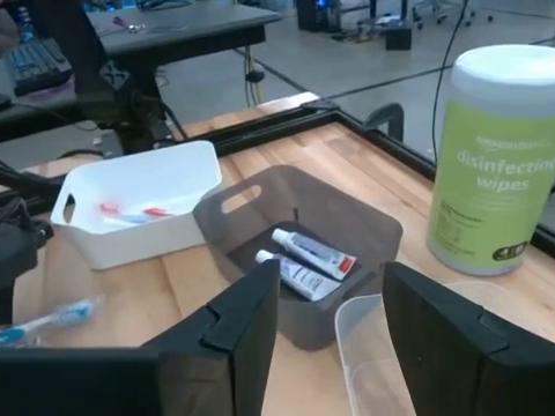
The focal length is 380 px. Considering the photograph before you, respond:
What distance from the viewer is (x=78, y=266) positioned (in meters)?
0.488

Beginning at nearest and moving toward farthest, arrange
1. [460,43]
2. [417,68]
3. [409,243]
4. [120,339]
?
[120,339] → [409,243] → [417,68] → [460,43]

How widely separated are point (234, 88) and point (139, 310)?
3191 millimetres

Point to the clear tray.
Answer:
[382,348]

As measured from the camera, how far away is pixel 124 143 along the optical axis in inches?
23.97

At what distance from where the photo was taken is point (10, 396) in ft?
0.118

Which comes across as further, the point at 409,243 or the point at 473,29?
the point at 473,29

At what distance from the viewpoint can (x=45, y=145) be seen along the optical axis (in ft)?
2.772

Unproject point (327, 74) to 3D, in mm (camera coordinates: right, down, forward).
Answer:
(488, -1276, 3569)

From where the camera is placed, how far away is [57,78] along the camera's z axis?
34.83 inches

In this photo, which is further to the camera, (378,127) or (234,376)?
(378,127)

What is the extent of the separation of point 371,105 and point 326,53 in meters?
1.540

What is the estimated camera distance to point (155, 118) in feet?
2.016

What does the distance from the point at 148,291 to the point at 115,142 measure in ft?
1.013

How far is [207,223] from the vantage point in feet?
1.393

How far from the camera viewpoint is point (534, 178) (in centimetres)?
31.3

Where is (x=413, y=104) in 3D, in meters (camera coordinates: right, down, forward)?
(1.054, -0.800, 2.836)

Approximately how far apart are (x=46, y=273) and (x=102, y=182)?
136 millimetres
